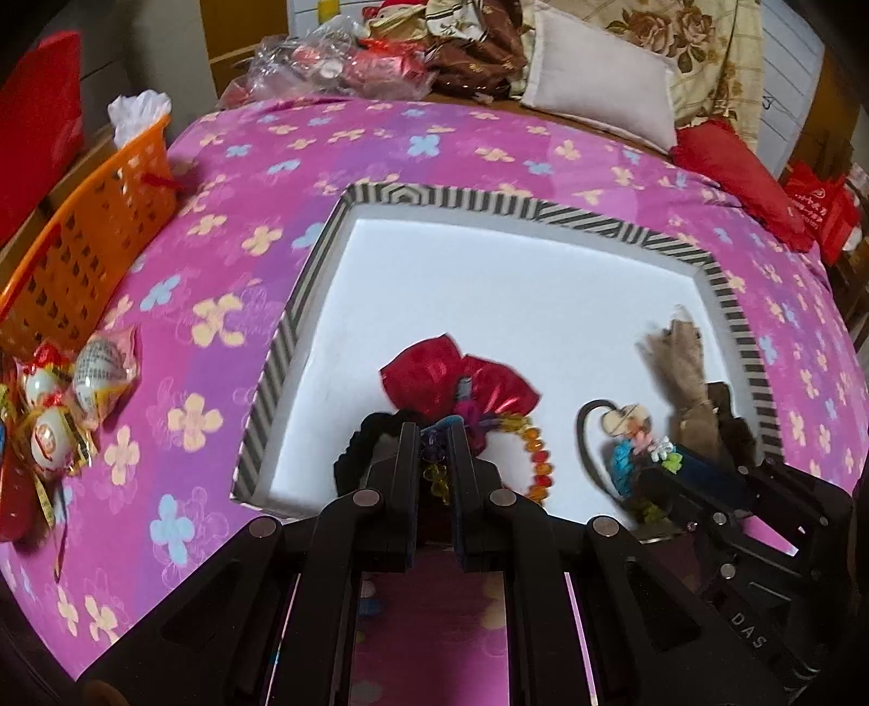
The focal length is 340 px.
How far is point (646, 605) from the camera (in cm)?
4.5
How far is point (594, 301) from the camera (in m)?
0.223
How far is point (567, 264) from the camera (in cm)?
24.0
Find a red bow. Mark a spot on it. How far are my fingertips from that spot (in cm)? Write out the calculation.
Where the fingertips would meet: pixel (428, 443), depth: about 13.1 cm
Red bow: pixel (421, 380), depth: about 17.1 cm
Forward = object depth - fingertip depth = 17.1 - 13.1 = 4.0 cm
Right of the fingertips: about -0.4 cm
Down from the fingertips: about -2.2 cm
Distance = sqrt(forward^2 + right^2 + down^2) = sqrt(4.0^2 + (-0.4)^2 + (-2.2)^2) = 4.6 cm
